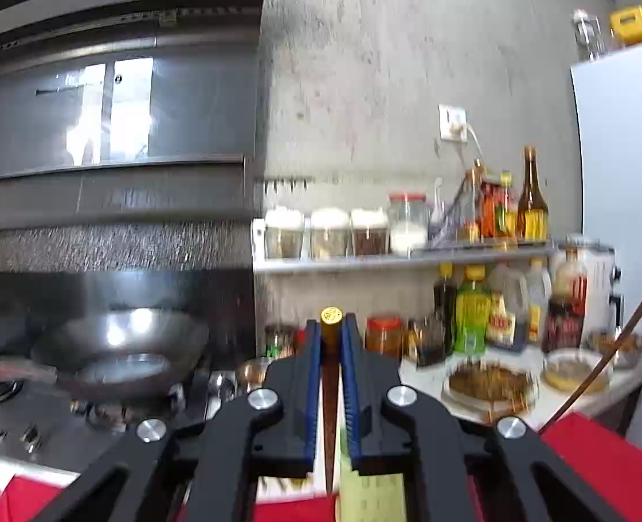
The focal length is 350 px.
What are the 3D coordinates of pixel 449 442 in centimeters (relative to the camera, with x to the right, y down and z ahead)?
(2.6, 3.8, 6.3)

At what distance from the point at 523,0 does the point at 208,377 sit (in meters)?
1.543

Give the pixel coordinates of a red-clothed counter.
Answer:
(614, 466)

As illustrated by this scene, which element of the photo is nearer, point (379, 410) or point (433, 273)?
point (379, 410)

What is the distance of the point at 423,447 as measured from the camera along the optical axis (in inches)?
2.43

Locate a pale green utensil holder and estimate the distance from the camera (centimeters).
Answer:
(373, 506), 32.6 centimeters

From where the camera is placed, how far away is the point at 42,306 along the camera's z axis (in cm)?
69.2

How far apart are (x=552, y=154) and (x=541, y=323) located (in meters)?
0.550

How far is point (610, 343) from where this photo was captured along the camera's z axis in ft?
2.256

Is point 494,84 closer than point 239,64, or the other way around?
point 239,64

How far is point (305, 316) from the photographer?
84.3cm

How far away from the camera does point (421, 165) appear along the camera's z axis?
84.9 cm

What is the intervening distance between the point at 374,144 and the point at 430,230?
0.246m

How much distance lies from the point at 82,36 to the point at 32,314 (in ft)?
2.275

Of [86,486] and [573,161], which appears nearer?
[86,486]

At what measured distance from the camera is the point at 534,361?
2.591 feet

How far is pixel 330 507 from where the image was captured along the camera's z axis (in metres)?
0.392

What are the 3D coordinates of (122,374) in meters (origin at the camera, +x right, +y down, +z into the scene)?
(-0.404, 0.236, 0.615)

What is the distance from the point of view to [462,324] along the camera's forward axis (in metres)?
0.877
